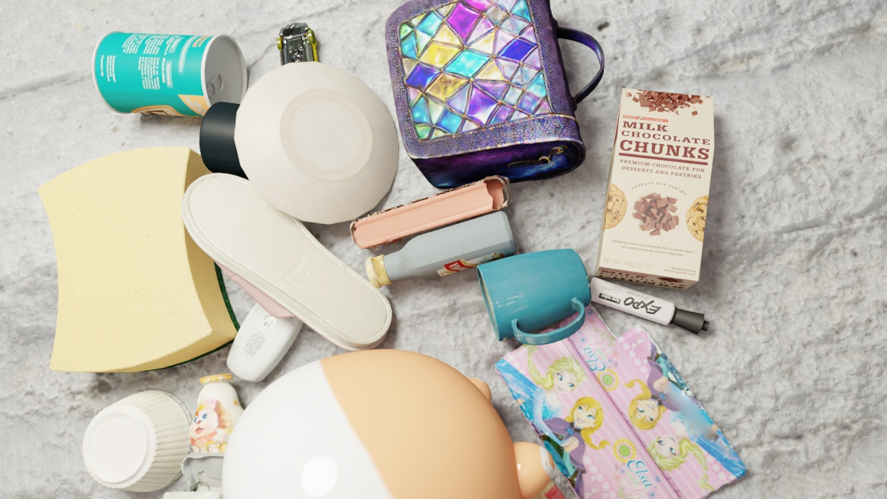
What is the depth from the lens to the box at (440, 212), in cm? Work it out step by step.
Edges: (351, 237), (509, 188)
True size across the line of sight ≈ 18.2 cm
Apparent size = sqrt((509 - 351)^2 + (237 - 188)^2) = 165 px
Focal length ≈ 640 px
Depth = focal length * true size / apparent size = 640 * 18.2 / 165 = 70.6 cm
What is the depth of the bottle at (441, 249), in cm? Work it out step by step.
Edges: (367, 275), (512, 230)
True size across the line of sight ≈ 16.5 cm
Apparent size = sqrt((512 - 367)^2 + (275 - 230)^2) = 152 px
Depth = focal length * true size / apparent size = 640 * 16.5 / 152 = 69.5 cm
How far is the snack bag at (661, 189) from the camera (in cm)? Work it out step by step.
Edges: (674, 92), (645, 283)
True size across the line of sight ≈ 20.4 cm
Apparent size = sqrt((674 - 645)^2 + (283 - 92)^2) = 193 px
Depth = focal length * true size / apparent size = 640 * 20.4 / 193 = 67.6 cm
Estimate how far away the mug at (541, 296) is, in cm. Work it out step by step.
Edges: (483, 296), (590, 296)
True size across the line of sight ≈ 11.1 cm
Apparent size = 590 - 483 = 107 px
Depth = focal length * true size / apparent size = 640 * 11.1 / 107 = 66.4 cm
